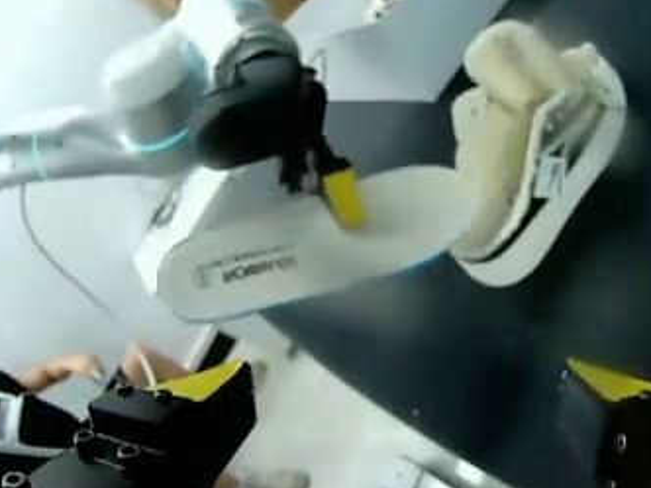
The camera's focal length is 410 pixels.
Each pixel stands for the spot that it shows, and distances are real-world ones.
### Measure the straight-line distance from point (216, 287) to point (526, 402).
23.0 centimeters

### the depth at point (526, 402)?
26.2 centimeters

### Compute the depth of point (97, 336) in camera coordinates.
152.9 centimeters

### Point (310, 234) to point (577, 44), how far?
40.8 centimeters

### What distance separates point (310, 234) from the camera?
28.4 centimeters

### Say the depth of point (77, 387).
150.9 centimeters

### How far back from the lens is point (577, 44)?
39.7 centimeters

